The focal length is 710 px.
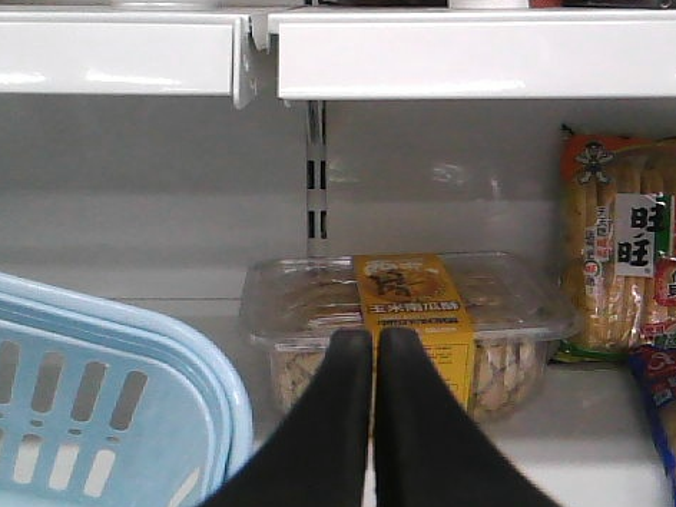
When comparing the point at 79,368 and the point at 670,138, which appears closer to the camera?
the point at 79,368

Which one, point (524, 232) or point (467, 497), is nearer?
point (467, 497)

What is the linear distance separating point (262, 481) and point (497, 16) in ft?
0.724

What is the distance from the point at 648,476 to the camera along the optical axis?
465 millimetres

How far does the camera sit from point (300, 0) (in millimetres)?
598

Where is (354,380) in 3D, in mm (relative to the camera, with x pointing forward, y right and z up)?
(98, 2, -17)

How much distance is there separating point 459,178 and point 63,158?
0.361 m

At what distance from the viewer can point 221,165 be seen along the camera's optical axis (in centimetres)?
65.3

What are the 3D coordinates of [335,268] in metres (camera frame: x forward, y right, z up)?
(0.579, -0.002, -0.012)

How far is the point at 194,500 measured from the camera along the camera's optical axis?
277 millimetres

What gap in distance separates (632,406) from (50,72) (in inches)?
18.32

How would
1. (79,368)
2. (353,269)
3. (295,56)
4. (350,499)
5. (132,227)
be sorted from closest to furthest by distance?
1. (350,499)
2. (295,56)
3. (79,368)
4. (353,269)
5. (132,227)

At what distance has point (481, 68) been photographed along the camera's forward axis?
0.256 metres

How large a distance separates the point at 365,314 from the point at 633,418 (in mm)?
218

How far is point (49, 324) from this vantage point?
0.959 ft

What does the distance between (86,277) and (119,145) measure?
5.38 inches

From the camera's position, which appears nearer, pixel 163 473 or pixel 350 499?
pixel 350 499

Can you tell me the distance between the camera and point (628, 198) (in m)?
0.582

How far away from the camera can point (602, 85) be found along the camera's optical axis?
256mm

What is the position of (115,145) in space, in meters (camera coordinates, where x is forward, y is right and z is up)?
(0.652, -0.201, 0.099)

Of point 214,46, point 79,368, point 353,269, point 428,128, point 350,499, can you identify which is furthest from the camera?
point 428,128

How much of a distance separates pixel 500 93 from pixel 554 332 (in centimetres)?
25.9

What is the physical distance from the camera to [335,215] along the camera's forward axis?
0.663 meters
